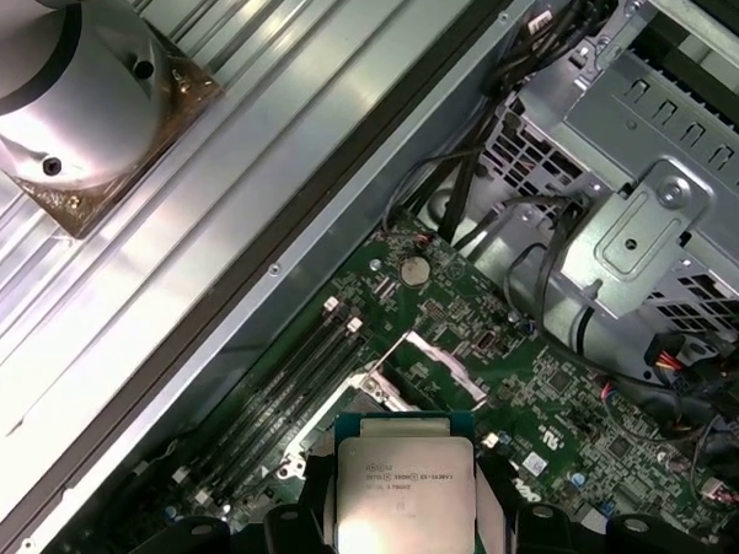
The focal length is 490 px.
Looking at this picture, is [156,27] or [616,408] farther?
[156,27]

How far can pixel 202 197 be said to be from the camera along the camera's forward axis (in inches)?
14.30

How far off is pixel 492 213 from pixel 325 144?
0.134 metres

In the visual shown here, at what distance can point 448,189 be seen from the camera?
1.169ft

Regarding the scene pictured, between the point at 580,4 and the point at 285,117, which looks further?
the point at 285,117

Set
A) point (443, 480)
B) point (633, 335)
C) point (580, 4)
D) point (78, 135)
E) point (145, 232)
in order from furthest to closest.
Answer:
point (145, 232)
point (633, 335)
point (78, 135)
point (580, 4)
point (443, 480)

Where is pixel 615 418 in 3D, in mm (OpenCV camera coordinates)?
(165, 95, 320)

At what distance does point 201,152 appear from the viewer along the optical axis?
36.7 cm

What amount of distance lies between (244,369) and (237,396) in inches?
0.75

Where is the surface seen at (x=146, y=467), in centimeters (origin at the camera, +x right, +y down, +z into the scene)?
(-13.5, 11.6, 29.2)

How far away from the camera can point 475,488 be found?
14.5cm

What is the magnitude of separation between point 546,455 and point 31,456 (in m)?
0.364

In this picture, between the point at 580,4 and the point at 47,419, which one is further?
the point at 47,419

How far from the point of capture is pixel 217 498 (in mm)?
313

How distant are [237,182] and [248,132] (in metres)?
0.039

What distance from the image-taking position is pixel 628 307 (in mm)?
250

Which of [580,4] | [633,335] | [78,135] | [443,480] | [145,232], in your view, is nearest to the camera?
[443,480]

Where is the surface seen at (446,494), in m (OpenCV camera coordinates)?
(0.023, 0.066, 0.145)

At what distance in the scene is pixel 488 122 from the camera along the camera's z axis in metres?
0.301

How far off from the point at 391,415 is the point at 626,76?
0.228 meters

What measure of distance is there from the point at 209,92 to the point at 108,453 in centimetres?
27.2

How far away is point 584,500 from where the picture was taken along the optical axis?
1.035ft

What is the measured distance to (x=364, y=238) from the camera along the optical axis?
1.105ft
